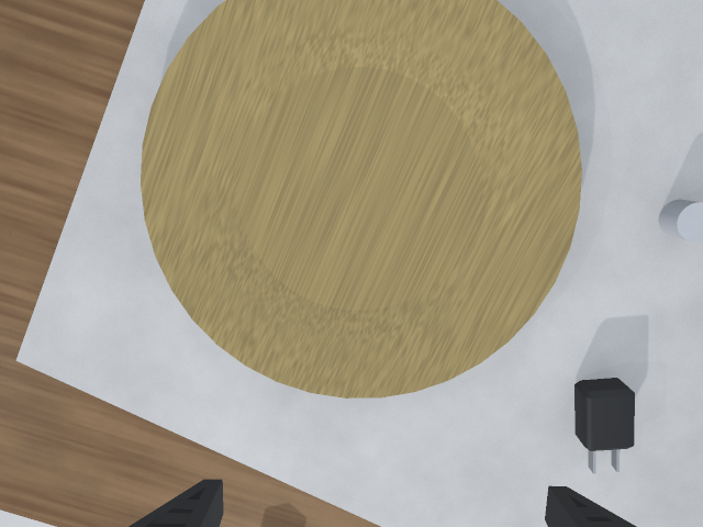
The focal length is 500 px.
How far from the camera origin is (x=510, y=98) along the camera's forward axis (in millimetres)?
234

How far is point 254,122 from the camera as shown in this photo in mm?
248

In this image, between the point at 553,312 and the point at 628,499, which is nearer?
the point at 553,312

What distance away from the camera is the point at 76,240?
10.60 inches

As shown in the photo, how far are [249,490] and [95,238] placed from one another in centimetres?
17.2

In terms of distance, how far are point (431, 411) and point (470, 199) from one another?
12.1 centimetres

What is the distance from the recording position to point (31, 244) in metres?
0.272

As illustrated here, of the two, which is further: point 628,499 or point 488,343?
point 628,499

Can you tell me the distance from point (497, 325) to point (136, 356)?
0.200 m

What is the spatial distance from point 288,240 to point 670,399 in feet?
0.746

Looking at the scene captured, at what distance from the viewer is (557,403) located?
278mm

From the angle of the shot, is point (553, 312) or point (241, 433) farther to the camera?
point (241, 433)

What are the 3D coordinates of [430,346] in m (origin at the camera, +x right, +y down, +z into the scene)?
(0.041, 0.044, 0.262)

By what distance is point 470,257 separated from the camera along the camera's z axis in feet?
0.842

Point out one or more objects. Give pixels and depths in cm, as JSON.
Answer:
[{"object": "plug", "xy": [604, 417], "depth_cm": 25.9}, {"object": "plate", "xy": [360, 187], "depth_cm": 25.3}, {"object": "cap", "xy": [682, 220], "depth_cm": 23.8}]

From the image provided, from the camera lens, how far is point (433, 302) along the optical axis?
0.262 m

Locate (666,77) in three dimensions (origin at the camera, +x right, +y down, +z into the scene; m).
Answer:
(0.152, -0.090, 0.240)

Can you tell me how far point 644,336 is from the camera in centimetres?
26.8
